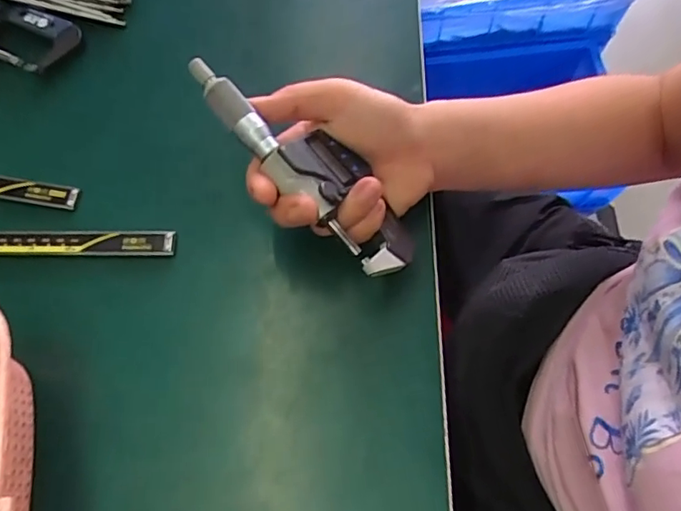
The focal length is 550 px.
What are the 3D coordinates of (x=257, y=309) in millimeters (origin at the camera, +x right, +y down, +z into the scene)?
(-52, 33, 338)

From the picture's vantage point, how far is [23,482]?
28.4 centimetres

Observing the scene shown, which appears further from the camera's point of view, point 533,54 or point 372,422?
point 533,54

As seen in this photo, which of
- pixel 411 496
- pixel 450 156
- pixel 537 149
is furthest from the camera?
pixel 537 149

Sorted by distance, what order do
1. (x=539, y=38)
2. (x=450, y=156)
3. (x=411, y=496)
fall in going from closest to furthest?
(x=411, y=496), (x=450, y=156), (x=539, y=38)

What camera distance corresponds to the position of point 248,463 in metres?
0.31

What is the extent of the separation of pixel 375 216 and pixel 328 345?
0.08 metres

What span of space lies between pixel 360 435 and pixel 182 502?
4.13 inches

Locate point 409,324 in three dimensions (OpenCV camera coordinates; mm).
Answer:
(40, 40, 326)

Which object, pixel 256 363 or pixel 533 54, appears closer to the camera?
pixel 256 363

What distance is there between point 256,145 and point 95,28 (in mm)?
217

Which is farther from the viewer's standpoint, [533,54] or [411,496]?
[533,54]

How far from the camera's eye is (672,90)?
0.36 m

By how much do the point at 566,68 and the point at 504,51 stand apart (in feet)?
0.40

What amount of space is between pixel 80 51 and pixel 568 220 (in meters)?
0.47

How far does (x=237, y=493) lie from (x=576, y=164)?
11.75 inches

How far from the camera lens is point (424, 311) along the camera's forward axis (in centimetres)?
32.8

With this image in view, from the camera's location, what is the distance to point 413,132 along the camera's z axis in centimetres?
31.1

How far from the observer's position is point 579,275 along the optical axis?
0.42 metres

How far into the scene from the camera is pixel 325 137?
312 mm

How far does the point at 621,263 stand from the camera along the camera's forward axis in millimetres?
439

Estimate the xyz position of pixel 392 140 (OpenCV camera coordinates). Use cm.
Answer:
(2.9, -6.4, 30.9)

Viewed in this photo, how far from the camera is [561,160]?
375mm
